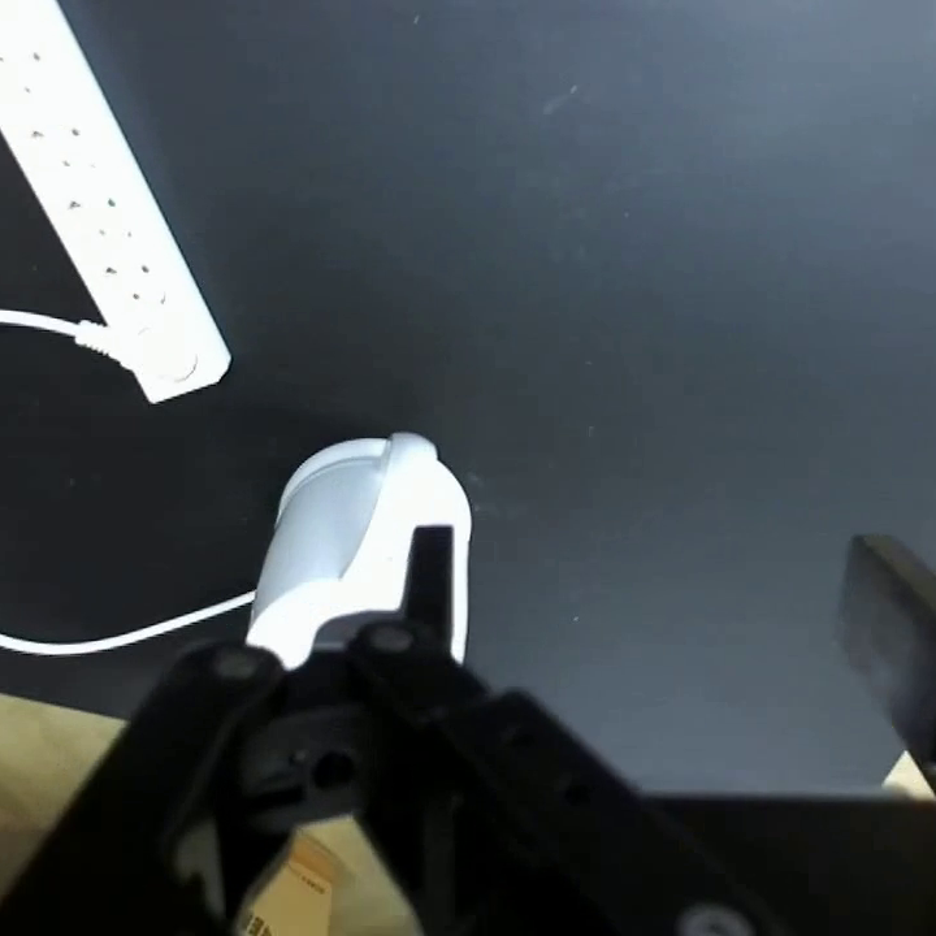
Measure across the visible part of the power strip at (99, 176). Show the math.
Physical size ≈ 6.3 cm
Endpoints: (43, 207), (134, 158)
Size in pixels = √((134 - 43)² + (207 - 158)²) = 103 px
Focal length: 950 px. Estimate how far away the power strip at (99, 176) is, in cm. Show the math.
Depth = focal length · physical size / size in pixels = 950 · 6.3 / 103 = 58.1 cm
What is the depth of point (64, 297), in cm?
60.0
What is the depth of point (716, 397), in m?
0.652
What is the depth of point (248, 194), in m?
0.577
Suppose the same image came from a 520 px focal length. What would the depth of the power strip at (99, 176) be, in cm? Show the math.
Depth = focal length · physical size / size in pixels = 520 · 6.3 / 103 = 31.8 cm
